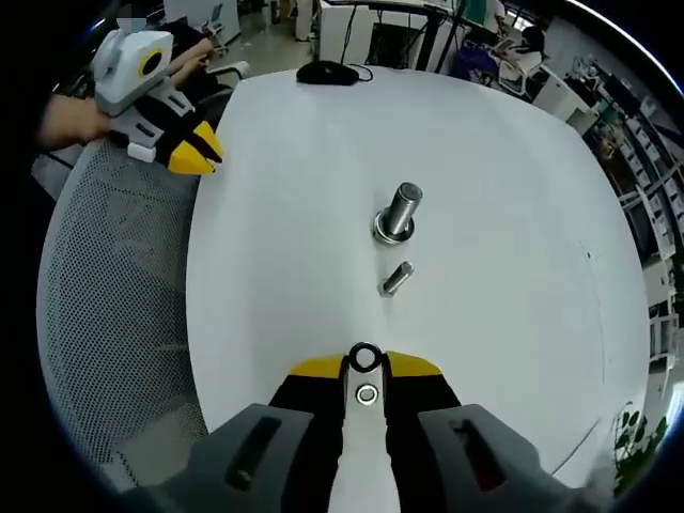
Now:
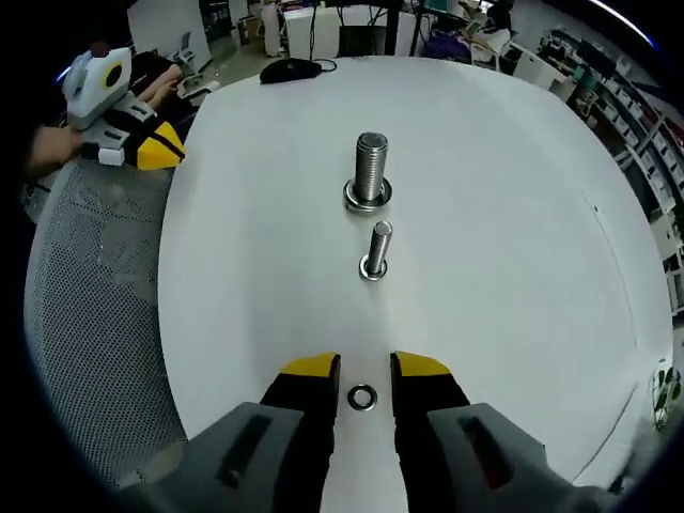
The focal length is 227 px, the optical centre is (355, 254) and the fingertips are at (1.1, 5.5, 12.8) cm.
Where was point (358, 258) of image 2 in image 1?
[378, 280]
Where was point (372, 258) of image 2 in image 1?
[391, 283]
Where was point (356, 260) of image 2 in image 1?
[375, 281]
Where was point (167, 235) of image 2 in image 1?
[196, 232]
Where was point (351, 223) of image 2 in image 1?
[374, 249]
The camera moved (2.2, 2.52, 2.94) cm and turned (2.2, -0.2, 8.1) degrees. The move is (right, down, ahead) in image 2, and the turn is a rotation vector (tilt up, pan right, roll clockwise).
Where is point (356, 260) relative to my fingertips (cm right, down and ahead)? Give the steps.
Same point in image 1: (375, 281)
Lens distortion: small
Corrected for the turn = (375, 281) rotated by (-2.2, 0.2, -8.1) degrees = (380, 287)
Disparity in y = 287 - 260 = 27 px
Pixels from centre = 287 - 254 = 33 px
Depth = (focal length * move down - pixels from centre * move ahead) / disparity = (227 * 2.52 - 33 * 2.94) / 27 = (572.04 - 97.02) / 27 = 475.02 / 27 = 17.6 cm
Right of the camera = (x - centre x) * depth / focal length = (356 - 355) * 17.6 / 227 = 0.1 cm
Down from the camera = (y - centre y) * depth / focal length = (260 - 254) * 17.6 / 227 = 0.5 cm
From the fingertips = (right, down, depth) - fingertips = (0.1, 0.5, 17.6) - (1.1, 5.5, 12.8) = (-1.0, -5.0, 4.8) cm
If I closed now, would that point be between the fingertips? no
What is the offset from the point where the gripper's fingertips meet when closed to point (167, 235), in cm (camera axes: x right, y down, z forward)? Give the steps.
Same point in image 1: (196, 232)
Lens distortion: too large to triangulate
Depth ~ 17.5 cm
Right of the camera ~ -19.7 cm
Down from the camera ~ -2.0 cm
From the fingertips = (right, down, depth) - fingertips = (-19.7, -2.0, 17.5) - (1.1, 5.5, 12.8) = (-20.8, -7.5, 4.7) cm
If I closed now, would that point be between the fingertips? no
